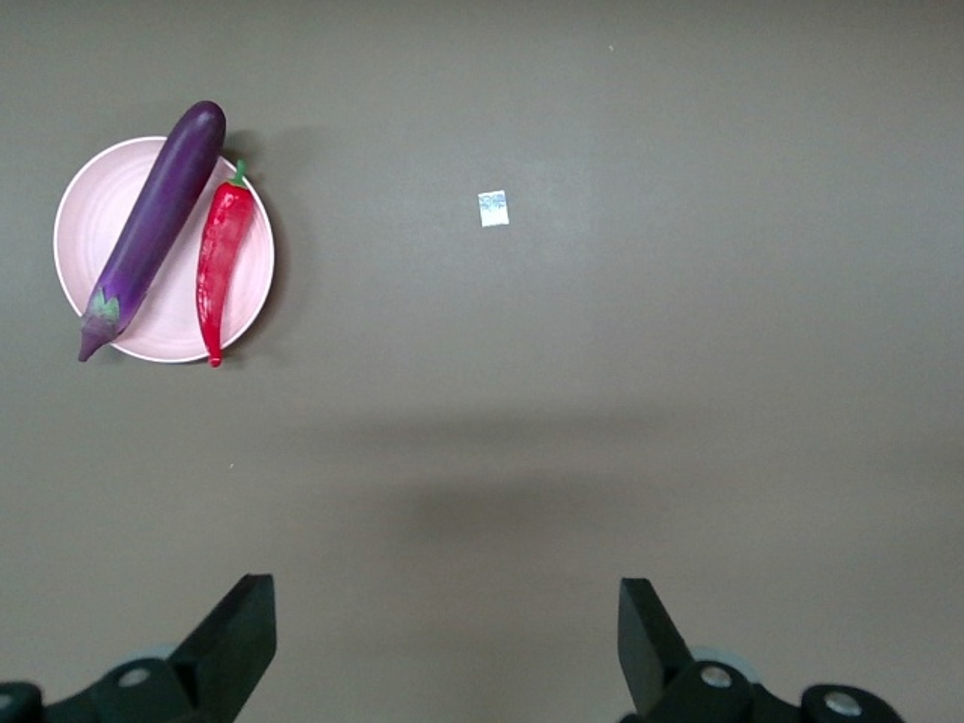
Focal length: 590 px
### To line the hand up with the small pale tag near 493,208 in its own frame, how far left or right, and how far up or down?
Right: 1.6 cm; up: 17.4 cm

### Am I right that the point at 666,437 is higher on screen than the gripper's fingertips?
Yes

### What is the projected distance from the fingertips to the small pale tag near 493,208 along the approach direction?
Roughly 38.0 cm

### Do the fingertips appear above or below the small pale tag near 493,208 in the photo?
Below

